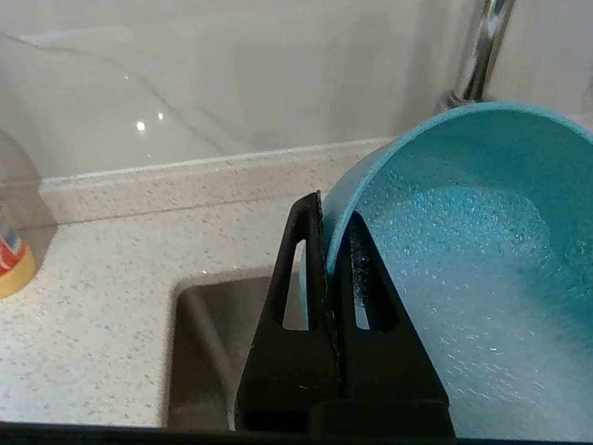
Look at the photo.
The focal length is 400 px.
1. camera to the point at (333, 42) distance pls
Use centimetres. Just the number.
35.4
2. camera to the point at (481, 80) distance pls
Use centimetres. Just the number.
33.7
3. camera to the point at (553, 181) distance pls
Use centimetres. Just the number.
16.0
